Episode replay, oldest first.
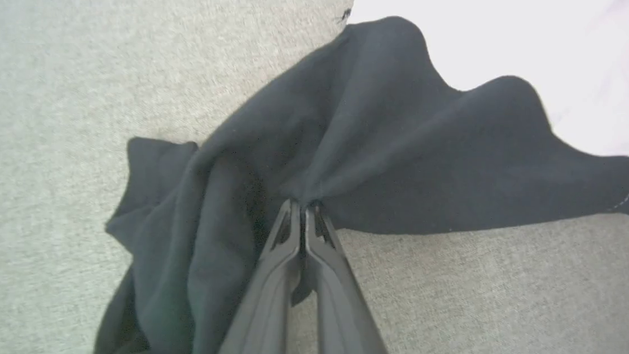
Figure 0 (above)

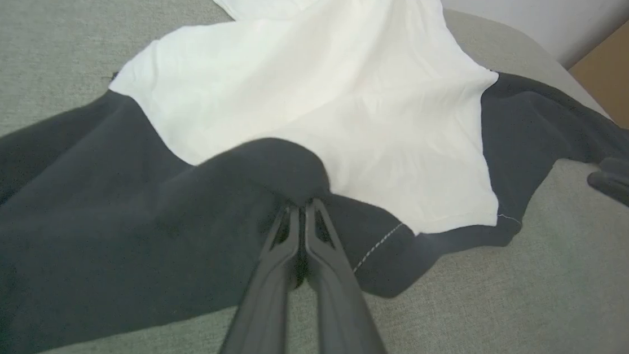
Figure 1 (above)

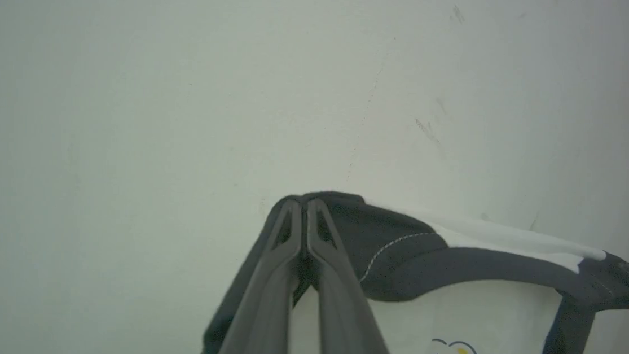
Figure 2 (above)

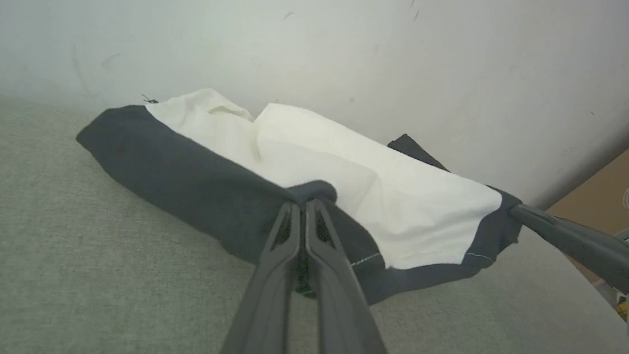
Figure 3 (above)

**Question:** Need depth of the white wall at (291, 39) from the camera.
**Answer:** Around 377 mm.

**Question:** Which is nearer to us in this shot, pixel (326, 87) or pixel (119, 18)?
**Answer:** Pixel (119, 18) is closest.

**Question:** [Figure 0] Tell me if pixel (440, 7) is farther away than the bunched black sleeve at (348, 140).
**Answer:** yep

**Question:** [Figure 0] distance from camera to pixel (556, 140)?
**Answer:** Approximately 145 mm.

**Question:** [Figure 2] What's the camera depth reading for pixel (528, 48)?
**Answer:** Pixel (528, 48) sits about 326 mm away.

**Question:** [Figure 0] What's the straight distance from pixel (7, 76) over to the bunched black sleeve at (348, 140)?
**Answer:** Straight line: 216 mm.

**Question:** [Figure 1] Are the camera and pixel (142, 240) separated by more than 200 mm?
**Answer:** nope

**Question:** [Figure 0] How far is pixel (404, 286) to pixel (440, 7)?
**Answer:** I get 166 mm.

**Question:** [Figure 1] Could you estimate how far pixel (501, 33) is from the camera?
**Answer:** Its depth is about 406 mm.

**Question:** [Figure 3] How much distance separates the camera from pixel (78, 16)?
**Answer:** Around 302 mm.

